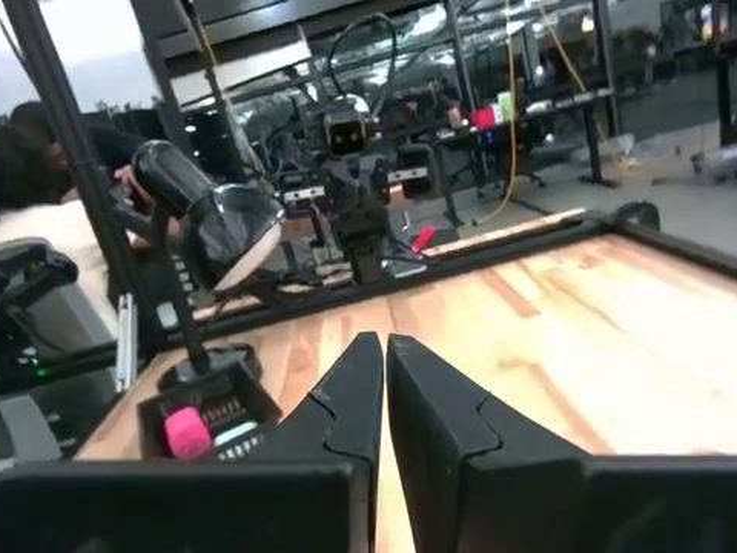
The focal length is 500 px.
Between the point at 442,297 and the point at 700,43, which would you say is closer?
the point at 442,297

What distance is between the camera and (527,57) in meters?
4.378

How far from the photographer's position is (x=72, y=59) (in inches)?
143.68

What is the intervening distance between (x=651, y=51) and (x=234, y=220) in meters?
5.128

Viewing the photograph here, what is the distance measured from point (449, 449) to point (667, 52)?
5431 mm

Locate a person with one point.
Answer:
[2, 231]

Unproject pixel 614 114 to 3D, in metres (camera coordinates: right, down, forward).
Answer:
(2.231, -1.470, 4.612)

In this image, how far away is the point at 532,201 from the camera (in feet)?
14.372

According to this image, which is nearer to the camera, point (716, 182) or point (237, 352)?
point (237, 352)

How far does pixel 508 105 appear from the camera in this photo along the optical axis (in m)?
4.090

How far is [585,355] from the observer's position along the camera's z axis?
1.521 ft

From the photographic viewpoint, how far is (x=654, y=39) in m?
4.427

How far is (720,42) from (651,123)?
4.507 feet

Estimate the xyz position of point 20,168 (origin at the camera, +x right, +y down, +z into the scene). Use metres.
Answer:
(-0.898, -0.279, 1.236)

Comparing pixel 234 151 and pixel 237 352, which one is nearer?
pixel 237 352

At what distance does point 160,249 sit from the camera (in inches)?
21.15

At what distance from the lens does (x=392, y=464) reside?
15.32 inches

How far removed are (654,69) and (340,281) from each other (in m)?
4.911
